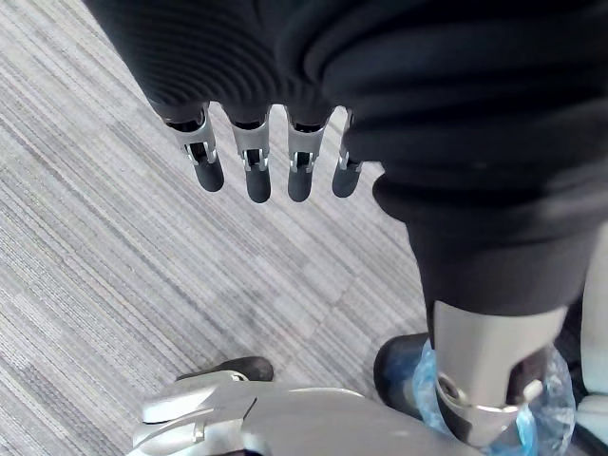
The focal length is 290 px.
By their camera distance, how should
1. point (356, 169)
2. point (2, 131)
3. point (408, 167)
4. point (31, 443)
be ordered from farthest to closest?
1. point (2, 131)
2. point (31, 443)
3. point (356, 169)
4. point (408, 167)

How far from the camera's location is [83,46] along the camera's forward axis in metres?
0.660

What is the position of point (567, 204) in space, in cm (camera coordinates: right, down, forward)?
(4.0, -0.5, 4.6)

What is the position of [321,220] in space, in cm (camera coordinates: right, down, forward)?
(2.3, -4.1, 72.3)

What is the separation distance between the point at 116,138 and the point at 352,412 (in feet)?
2.359

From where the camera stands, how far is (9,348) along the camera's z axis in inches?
18.43

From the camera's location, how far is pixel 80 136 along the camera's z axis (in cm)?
60.1

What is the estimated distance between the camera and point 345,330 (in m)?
0.661

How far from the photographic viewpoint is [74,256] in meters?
0.535

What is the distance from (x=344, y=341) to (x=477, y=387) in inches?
23.56

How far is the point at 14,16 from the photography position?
0.629 meters

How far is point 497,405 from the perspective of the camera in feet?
0.293

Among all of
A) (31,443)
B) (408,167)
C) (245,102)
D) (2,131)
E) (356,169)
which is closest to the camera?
(408,167)

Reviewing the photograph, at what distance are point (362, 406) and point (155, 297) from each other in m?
0.529

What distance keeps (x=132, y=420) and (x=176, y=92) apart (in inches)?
23.94

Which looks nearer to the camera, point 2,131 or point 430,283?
point 430,283

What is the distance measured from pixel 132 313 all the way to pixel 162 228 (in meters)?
0.173

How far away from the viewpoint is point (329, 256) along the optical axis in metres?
0.701

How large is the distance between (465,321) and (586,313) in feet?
2.683

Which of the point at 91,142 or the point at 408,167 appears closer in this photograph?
the point at 408,167

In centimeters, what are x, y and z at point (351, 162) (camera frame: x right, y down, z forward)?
(1.7, -3.2, 12.4)

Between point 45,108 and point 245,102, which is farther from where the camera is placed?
point 45,108

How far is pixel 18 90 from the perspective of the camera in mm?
589
